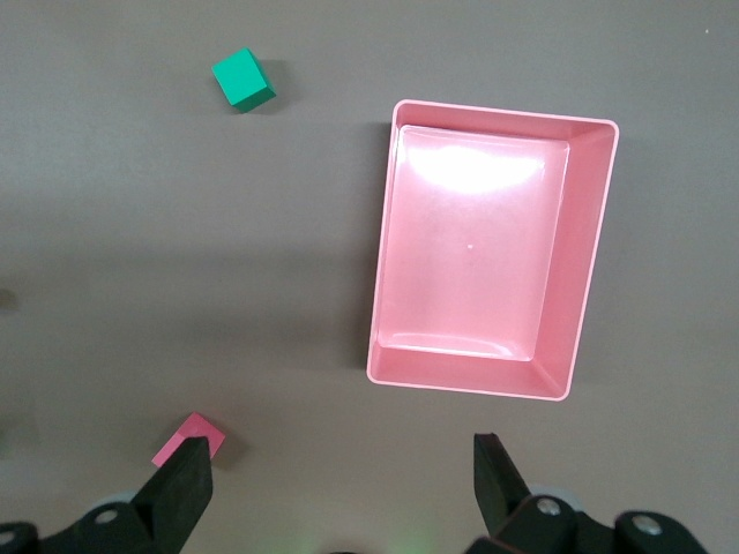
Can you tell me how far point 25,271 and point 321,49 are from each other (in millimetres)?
511

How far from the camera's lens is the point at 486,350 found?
62.5 cm

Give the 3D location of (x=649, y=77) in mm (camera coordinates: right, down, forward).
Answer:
(345, -250, 551)

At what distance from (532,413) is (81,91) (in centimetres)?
75.3

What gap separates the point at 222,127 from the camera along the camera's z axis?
0.578 meters

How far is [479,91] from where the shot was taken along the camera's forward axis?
56.0cm

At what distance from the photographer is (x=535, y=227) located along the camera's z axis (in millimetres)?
590

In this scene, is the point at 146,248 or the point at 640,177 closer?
the point at 640,177

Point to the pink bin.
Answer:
(382, 290)

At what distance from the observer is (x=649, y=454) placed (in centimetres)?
65.1

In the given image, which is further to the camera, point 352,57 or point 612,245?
point 612,245

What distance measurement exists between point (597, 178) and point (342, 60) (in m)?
0.338

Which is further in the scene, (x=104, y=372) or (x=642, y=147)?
(x=104, y=372)

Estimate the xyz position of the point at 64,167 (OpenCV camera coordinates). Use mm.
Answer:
(-413, -149, 592)

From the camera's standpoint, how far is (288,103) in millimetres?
569

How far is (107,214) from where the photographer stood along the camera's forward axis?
0.604m

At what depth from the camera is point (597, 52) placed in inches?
21.53

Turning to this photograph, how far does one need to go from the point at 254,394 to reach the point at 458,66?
52.5 centimetres
